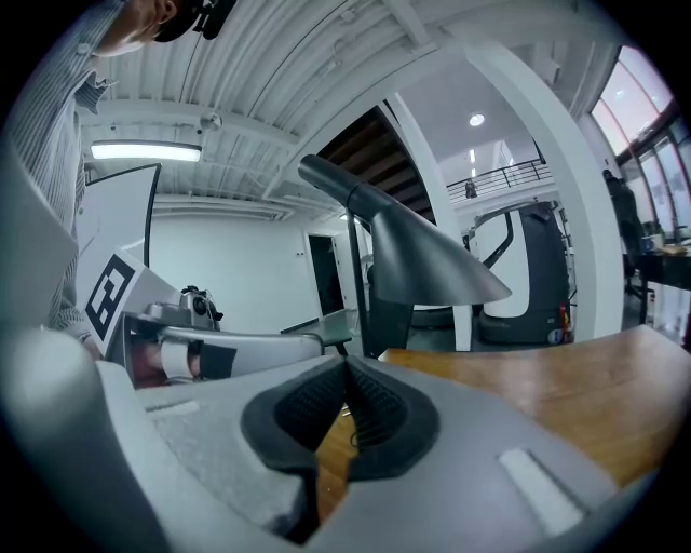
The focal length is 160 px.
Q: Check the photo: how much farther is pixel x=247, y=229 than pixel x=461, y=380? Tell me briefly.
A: Approximately 240.0cm.
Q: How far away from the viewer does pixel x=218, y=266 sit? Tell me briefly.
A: About 231.8cm from the camera.
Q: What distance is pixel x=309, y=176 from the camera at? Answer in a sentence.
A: It's roughly 22.3cm from the lens.
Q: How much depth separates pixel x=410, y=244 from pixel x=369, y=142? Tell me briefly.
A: Around 158.2cm deeper.
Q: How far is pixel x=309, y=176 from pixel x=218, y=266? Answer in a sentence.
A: It comes to 295.1cm.
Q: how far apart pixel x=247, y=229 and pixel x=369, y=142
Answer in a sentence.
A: The distance is about 252.8cm.
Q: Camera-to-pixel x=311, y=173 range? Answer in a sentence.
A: The camera is 21.9cm from pixel x=311, y=173.
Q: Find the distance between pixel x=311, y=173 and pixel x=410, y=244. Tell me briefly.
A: Just about 18.2cm.
